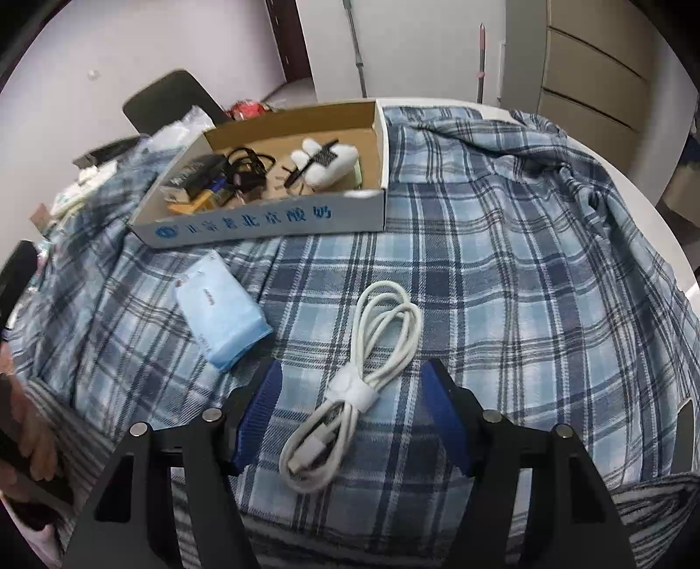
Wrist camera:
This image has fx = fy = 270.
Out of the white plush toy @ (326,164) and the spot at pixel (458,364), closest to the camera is the spot at pixel (458,364).
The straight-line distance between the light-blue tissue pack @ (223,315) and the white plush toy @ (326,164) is 0.118 metres.
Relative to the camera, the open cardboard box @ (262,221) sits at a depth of 0.189 metres.
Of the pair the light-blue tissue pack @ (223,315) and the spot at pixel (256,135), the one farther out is the spot at pixel (256,135).
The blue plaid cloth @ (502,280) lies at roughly 0.150 metres from the camera.
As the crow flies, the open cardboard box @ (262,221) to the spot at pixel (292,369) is 0.110 metres.
